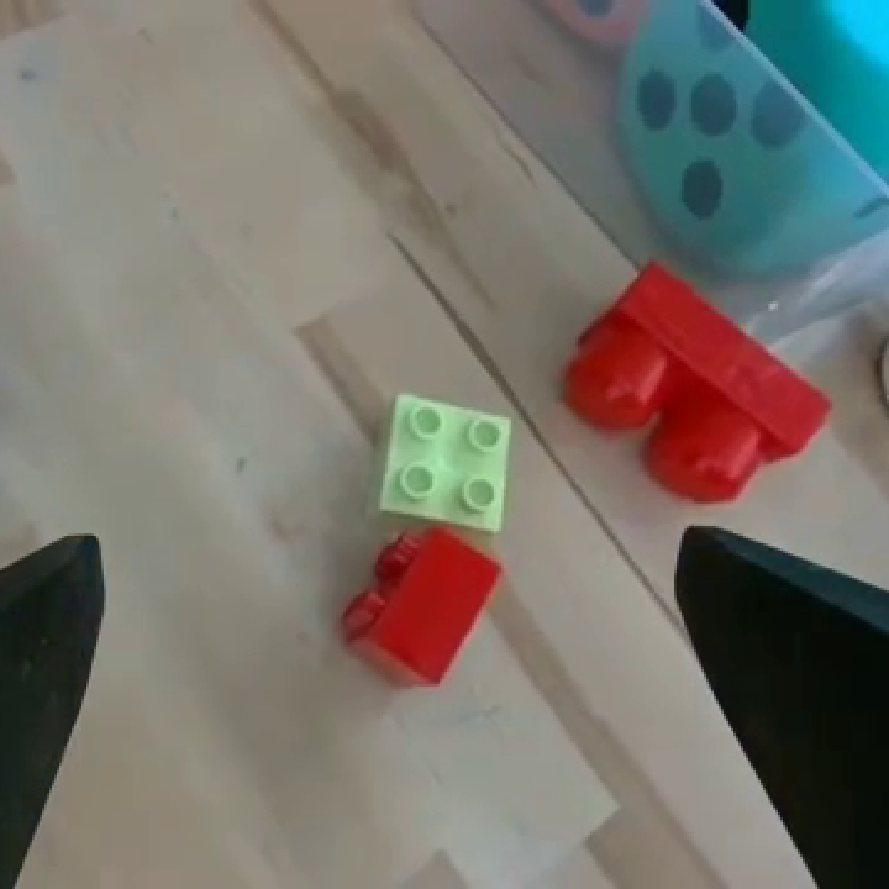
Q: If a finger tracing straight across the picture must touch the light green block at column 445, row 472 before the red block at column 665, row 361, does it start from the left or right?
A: left
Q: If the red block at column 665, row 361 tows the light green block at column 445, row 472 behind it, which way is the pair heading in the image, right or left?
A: right
